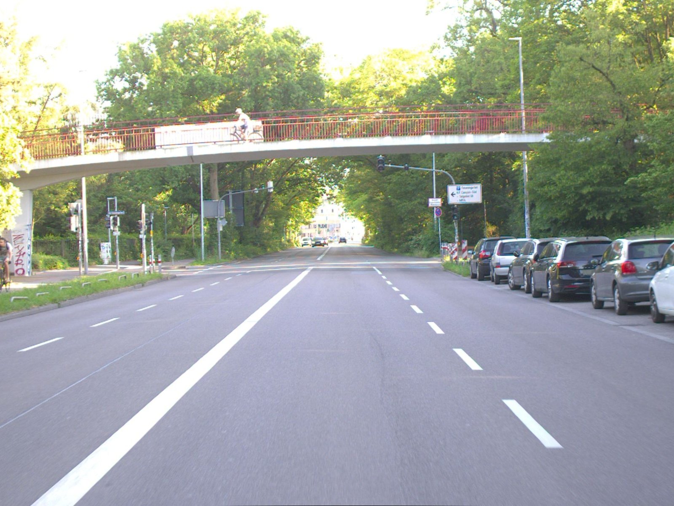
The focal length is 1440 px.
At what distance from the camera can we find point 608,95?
2124 inches

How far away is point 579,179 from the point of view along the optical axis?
5426cm

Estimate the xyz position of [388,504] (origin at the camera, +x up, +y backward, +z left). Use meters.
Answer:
(-1.41, -8.15, -0.29)

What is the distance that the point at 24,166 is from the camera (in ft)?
174

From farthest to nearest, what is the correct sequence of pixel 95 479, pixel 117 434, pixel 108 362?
pixel 108 362 → pixel 117 434 → pixel 95 479

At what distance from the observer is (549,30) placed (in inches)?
2848

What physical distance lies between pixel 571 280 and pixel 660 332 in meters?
10.1

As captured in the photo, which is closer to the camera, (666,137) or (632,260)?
(632,260)

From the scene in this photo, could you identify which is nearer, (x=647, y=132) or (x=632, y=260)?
(x=632, y=260)

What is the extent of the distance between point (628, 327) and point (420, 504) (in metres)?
16.2

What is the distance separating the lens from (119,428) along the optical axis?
37.2 feet

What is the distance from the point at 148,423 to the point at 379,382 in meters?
3.81

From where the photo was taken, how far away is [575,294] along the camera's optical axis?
33226mm

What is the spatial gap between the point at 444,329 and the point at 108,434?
1244 cm

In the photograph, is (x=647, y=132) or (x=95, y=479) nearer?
(x=95, y=479)

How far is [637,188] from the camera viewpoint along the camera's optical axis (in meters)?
53.8

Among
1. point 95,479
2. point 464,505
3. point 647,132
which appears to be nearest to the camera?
point 464,505

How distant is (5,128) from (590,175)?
21633 millimetres

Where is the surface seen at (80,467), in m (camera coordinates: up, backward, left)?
(-1.42, -9.62, 1.71)

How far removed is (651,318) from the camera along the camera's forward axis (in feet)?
84.9

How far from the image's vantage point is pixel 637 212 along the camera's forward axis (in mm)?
53624

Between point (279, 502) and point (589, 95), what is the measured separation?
155 ft

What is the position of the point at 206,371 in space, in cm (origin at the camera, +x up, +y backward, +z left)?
(-130, -1596, 144)
